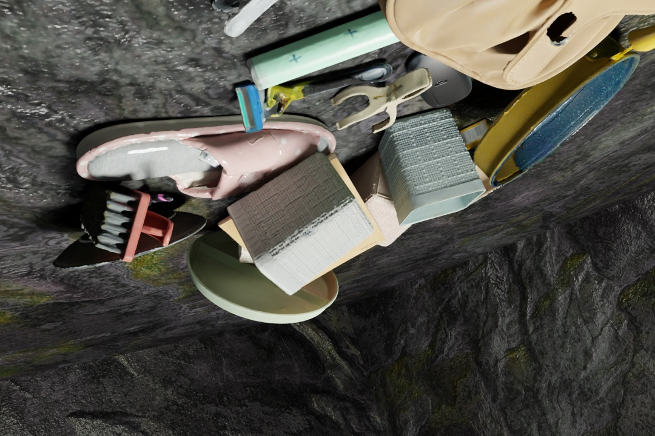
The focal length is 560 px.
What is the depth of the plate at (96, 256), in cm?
65.3
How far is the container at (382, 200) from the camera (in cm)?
76.5
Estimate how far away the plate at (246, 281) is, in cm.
83.0
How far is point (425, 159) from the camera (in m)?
0.621
